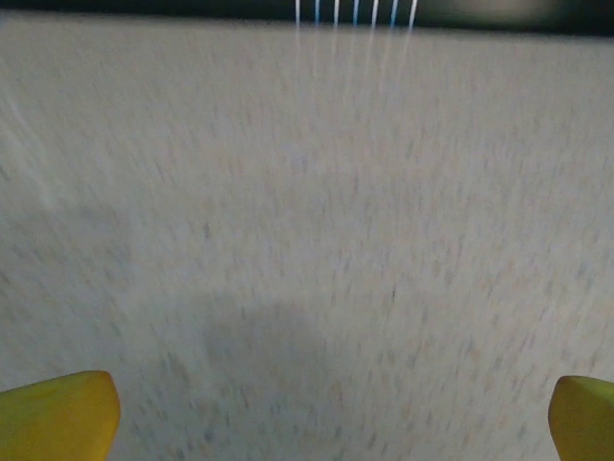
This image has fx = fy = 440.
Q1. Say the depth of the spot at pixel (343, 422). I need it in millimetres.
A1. 181 mm

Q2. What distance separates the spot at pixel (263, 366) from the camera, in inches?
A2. 7.8 in

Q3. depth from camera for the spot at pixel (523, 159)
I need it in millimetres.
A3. 292 mm

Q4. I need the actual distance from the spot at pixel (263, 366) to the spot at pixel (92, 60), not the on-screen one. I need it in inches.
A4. 11.8 in

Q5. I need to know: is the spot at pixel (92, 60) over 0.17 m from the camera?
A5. yes

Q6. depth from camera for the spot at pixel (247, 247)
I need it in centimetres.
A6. 24.0 cm

